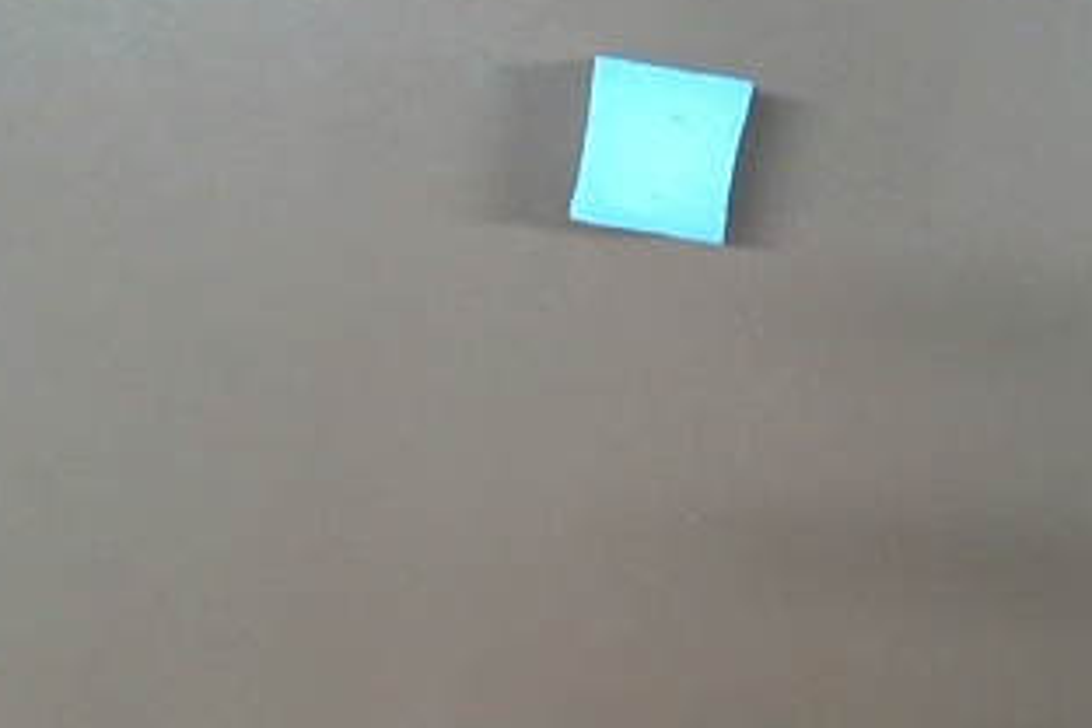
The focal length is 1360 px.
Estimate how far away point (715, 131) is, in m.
0.51
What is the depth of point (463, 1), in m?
0.55
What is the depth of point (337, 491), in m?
0.61
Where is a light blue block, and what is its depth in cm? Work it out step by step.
Position in the image: (663, 127)
Edges: (647, 230), (674, 71)
Apparent size = sqrt((674 - 647)^2 + (230 - 71)^2) = 161 px
Real size: about 5.9 cm
Depth = focal length * real size / apparent size = 1360 * 5.9 / 161 = 49.8 cm
